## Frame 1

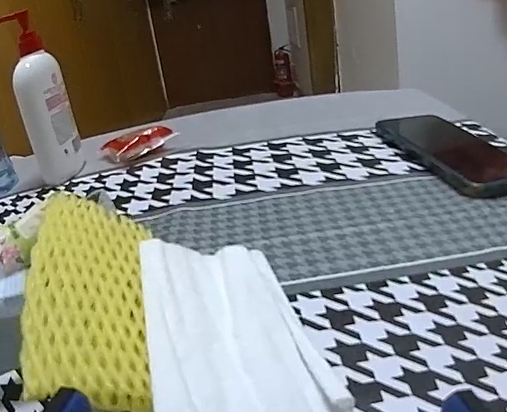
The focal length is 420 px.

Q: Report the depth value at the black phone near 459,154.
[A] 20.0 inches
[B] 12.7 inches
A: [B]
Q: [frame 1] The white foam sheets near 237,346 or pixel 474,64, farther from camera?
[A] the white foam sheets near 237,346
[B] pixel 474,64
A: [B]
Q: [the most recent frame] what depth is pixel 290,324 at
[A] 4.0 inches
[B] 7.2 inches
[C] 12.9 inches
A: [B]
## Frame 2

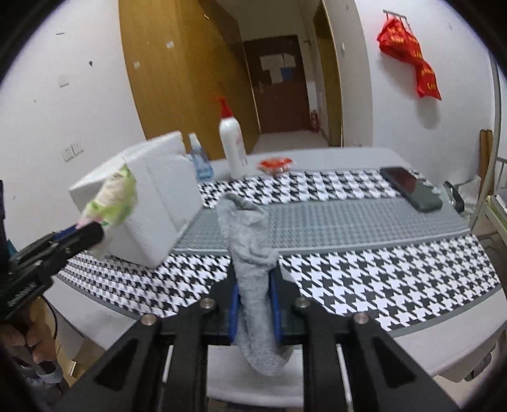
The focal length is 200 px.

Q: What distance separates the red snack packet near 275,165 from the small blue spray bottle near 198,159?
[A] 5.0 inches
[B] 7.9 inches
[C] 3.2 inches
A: [B]
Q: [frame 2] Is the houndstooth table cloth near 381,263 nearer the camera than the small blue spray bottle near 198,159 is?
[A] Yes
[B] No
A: [A]
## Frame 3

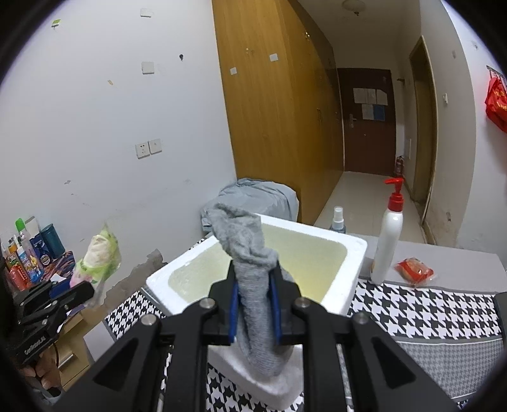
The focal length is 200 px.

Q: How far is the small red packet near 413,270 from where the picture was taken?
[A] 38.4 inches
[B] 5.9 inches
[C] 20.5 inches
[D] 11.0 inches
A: [D]
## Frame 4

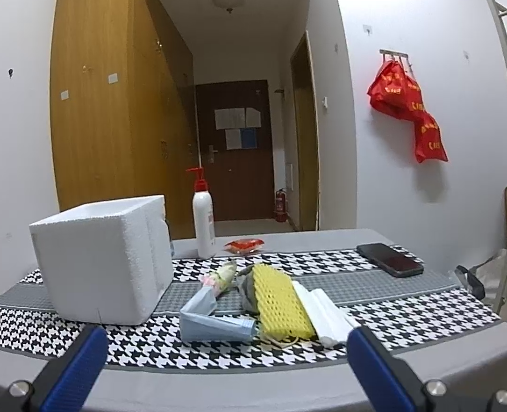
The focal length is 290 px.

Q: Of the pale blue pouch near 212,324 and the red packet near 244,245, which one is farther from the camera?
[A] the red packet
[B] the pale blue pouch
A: [A]
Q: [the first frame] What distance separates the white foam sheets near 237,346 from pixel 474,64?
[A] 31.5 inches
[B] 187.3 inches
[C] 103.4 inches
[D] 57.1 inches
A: [D]
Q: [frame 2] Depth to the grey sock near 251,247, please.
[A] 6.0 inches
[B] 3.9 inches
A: [B]
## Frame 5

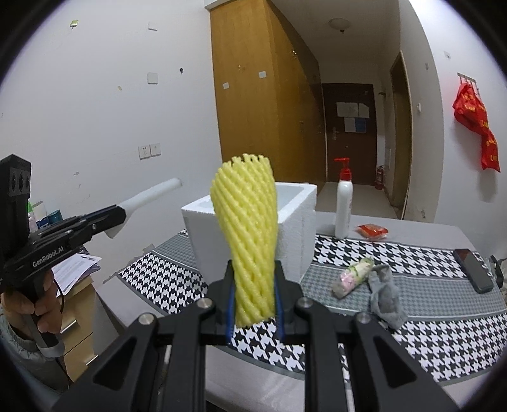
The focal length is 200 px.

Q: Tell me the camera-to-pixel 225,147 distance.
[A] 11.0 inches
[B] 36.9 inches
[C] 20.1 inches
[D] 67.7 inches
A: [D]
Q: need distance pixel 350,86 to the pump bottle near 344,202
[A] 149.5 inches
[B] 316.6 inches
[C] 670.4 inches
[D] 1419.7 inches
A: [A]
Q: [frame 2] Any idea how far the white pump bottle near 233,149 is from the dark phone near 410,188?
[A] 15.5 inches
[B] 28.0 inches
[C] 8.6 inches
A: [A]
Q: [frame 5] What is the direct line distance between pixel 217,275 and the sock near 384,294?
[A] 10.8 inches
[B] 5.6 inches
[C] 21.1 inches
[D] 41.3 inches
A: [A]
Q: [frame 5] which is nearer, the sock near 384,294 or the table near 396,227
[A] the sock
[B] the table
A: [A]
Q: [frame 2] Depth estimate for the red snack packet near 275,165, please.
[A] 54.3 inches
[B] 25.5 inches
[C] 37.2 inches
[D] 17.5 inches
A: [D]
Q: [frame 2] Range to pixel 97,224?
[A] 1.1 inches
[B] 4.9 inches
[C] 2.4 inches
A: [B]
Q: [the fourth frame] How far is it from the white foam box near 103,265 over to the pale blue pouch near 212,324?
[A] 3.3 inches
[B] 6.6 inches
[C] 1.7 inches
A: [B]
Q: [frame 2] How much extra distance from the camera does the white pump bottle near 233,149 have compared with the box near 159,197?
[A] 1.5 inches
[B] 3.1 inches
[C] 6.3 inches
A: [C]
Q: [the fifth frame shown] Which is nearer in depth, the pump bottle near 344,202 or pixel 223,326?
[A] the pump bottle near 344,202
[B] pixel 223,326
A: [B]
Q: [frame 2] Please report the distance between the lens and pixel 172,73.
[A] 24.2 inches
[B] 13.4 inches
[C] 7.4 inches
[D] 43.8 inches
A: [D]
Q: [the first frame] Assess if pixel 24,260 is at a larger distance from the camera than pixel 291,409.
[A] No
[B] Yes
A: [B]
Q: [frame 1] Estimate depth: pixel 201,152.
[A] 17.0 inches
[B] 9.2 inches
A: [A]
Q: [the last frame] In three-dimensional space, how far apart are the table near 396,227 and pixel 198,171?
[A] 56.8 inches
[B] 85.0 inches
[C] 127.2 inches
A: [A]
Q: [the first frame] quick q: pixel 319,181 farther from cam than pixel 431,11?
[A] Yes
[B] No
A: [B]
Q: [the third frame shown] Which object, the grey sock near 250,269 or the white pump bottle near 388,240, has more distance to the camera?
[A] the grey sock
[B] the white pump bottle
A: [B]
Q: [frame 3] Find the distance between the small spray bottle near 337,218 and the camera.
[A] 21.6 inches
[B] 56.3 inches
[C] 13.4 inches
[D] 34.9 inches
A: [C]
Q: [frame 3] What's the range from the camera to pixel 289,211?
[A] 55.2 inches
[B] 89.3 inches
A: [A]
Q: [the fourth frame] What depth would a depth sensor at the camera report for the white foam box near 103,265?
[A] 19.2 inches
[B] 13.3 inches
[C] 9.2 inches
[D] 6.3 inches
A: [B]
